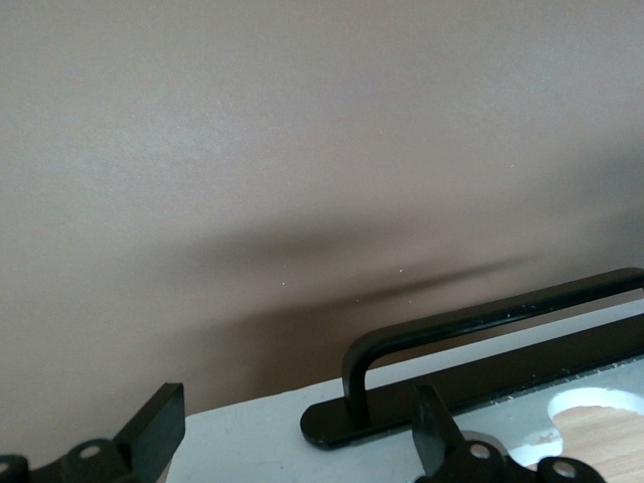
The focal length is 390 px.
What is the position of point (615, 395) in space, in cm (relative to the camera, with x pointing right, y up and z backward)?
(13.9, -7.2, -18.6)

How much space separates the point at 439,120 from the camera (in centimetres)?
30.3

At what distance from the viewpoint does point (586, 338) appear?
20.4 centimetres

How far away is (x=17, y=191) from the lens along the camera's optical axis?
0.250 metres

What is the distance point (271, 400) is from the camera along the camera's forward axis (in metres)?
0.202

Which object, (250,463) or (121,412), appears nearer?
(250,463)

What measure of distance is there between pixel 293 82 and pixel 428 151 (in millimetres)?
115

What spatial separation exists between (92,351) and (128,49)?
0.682 ft

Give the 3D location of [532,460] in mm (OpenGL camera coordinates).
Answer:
(90, -93, -168)

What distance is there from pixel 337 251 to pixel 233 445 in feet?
0.523

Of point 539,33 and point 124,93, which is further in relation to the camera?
point 539,33

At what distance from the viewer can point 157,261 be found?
0.905 ft

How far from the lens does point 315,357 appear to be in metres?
0.314

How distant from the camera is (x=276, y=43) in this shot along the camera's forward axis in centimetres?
26.8

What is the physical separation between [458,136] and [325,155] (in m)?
0.109

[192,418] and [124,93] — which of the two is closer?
[192,418]

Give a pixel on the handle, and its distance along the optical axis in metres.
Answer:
(483, 322), 0.182 metres

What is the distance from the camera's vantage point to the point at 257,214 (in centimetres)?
28.5

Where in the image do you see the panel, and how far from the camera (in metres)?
(253,443), 0.181 metres
